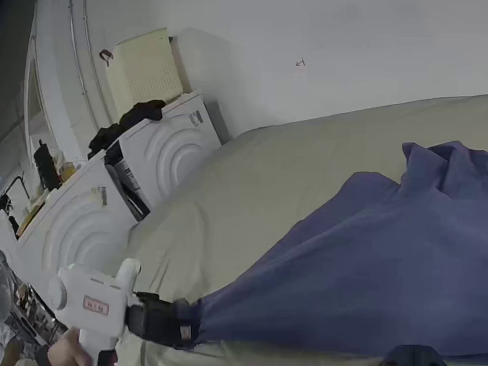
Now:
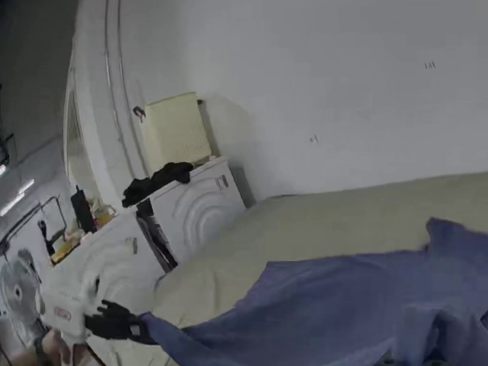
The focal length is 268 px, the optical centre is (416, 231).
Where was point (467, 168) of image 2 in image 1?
[467, 91]
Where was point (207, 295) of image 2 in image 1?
[191, 228]
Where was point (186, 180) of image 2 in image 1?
[158, 118]
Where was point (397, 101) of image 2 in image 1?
[396, 21]
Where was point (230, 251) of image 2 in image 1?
[211, 181]
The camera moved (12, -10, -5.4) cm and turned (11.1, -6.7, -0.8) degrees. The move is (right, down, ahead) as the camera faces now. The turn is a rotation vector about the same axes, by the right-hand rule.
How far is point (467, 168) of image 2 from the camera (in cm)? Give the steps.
Match in image 1: (467, 91)
Lens distortion: too large to triangulate
Estimated depth ≈ 111.9 cm
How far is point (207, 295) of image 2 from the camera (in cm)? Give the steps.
Match in image 1: (191, 228)
Lens distortion: too large to triangulate
Estimated depth ≈ 61.4 cm
